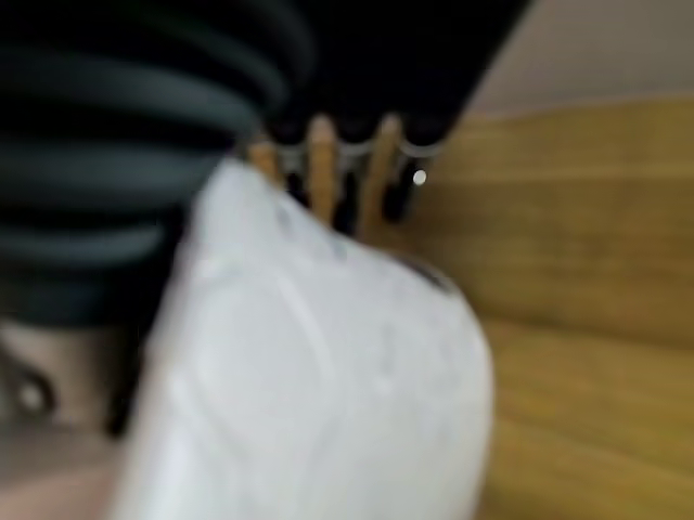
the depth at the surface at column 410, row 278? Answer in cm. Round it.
10 cm

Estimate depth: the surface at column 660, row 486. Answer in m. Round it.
0.10 m

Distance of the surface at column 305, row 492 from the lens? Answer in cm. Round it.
6 cm

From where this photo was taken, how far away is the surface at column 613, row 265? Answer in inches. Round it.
5 in

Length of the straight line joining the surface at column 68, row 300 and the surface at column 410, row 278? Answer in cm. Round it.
8 cm

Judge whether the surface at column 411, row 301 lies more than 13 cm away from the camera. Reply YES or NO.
NO

